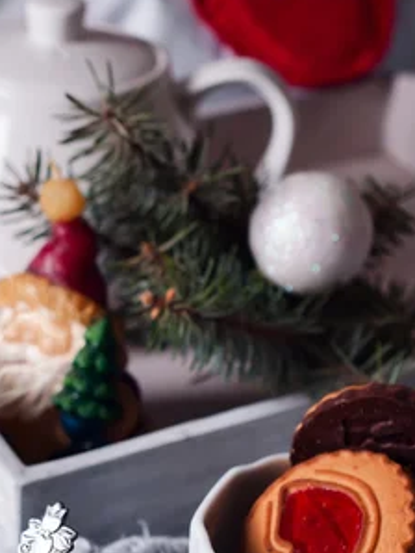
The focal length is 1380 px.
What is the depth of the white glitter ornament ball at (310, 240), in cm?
87.0
